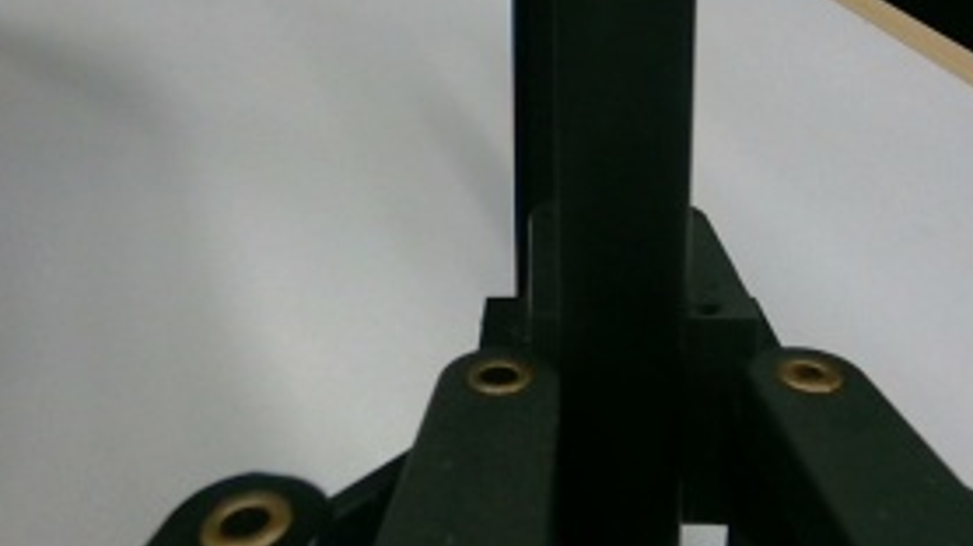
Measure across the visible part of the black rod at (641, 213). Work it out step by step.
Real size: about 1.2 cm
Opposite edges: (561, 213), (687, 213)
Apparent size = 687 - 561 = 126 px
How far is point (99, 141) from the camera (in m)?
0.27
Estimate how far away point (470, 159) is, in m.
0.30
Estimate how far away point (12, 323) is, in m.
0.20
